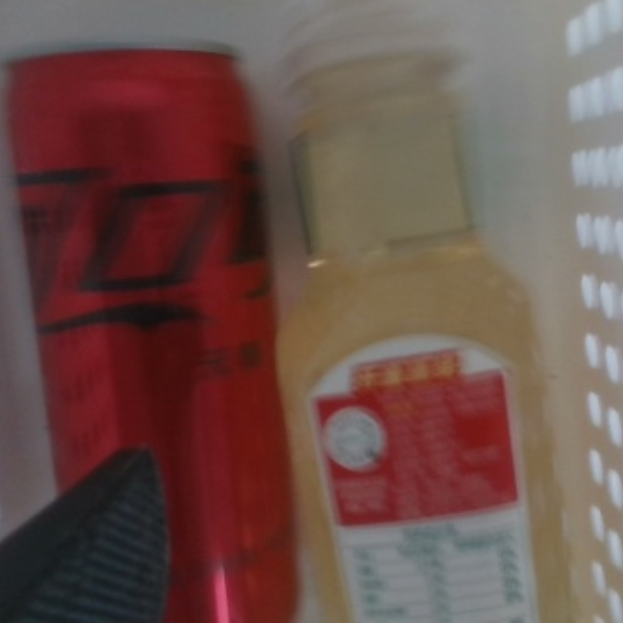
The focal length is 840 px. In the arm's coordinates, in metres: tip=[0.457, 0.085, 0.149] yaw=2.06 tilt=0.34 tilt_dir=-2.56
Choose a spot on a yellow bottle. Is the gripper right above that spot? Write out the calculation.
Yellow bottle: pixel (410, 416)
Spot straight below the gripper: (435, 416)
Gap right in the picture ≈ -0.004 m
Gap up in the picture ≈ 0.000 m
Picture right, in the arm's axes = (cos(yaw), sin(yaw)) = (cos(2.06), sin(2.06)) = (-0.470, 0.883)
Picture up, in the arm's axes = (-sin(yaw), cos(yaw)) = (-0.883, -0.470)
Move = gap right * picture right + gap up * picture up = -0.004 * (-0.470, 0.883) + 0.000 * (-0.883, -0.470) = (0.002, -0.004) m
Target = tip + move = (0.457, 0.085) + (0.002, -0.004) = (0.459, 0.081) m
Length of the move = sqrt(0.002^2 + (-0.004)^2) = 0.004 m
Lined up (within 0.02 m)? 0.004 < 0.02, so yes
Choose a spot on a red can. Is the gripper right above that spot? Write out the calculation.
Red can: pixel (139, 305)
Spot straight below the gripper: (435, 416)
Gap right in the picture ≈ -0.059 m
Gap up in the picture ≈ 0.025 m
Picture right, in the arm's axes = (cos(yaw), sin(yaw)) = (cos(2.06), sin(2.06)) = (-0.470, 0.883)
Picture up, in the arm's axes = (-sin(yaw), cos(yaw)) = (-0.883, -0.470)
Move = gap right * picture right + gap up * picture up = -0.059 * (-0.470, 0.883) + 0.025 * (-0.883, -0.470) = (0.006, -0.064) m
Target = tip + move = (0.457, 0.085) + (0.006, -0.064) = (0.463, 0.021) m
Length of the move = sqrt(0.006^2 + (-0.064)^2) = 0.064 m
Lined up (within 0.02 m)? 0.064 >= 0.02, so no
